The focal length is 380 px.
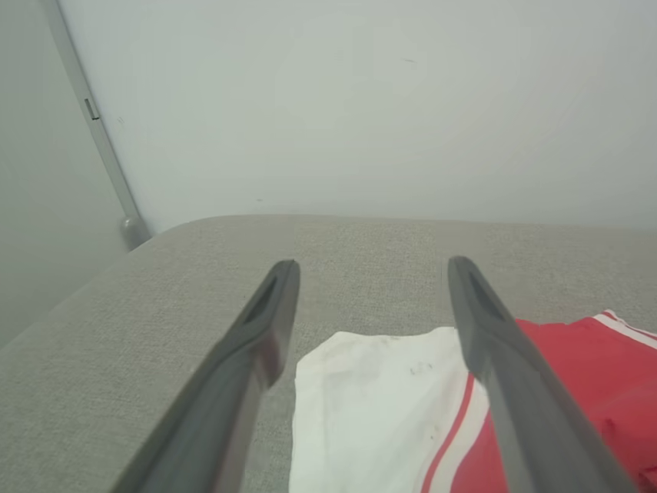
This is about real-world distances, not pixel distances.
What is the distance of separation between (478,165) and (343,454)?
48.2cm

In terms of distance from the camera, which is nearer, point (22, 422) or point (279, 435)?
point (279, 435)

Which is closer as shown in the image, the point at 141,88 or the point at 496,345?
the point at 496,345

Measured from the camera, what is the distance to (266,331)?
0.084 m

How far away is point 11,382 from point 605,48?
696 millimetres

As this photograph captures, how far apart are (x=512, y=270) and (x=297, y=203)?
44.9cm

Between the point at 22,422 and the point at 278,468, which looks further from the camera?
the point at 22,422

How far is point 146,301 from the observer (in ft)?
1.158

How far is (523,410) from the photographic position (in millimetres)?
59

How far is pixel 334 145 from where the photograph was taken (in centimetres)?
61.5

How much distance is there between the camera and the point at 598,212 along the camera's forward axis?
0.527 m

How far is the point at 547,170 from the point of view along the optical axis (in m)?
0.523

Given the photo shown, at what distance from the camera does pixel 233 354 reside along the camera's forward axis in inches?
3.12

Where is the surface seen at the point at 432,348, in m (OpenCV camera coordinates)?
(0.070, 0.069, 0.246)

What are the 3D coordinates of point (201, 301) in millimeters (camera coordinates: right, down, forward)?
(-105, 46, 336)

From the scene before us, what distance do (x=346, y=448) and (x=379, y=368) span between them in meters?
0.055

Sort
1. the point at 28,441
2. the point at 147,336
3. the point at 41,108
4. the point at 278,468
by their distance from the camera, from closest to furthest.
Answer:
the point at 278,468
the point at 28,441
the point at 147,336
the point at 41,108

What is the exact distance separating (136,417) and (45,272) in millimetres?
536

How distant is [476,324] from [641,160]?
59.6cm

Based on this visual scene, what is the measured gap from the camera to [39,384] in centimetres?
28.5

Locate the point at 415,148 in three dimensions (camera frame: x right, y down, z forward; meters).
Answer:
(0.136, -0.154, 0.574)

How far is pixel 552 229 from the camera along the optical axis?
375 mm

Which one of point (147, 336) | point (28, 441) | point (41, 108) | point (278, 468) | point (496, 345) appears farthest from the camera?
point (41, 108)
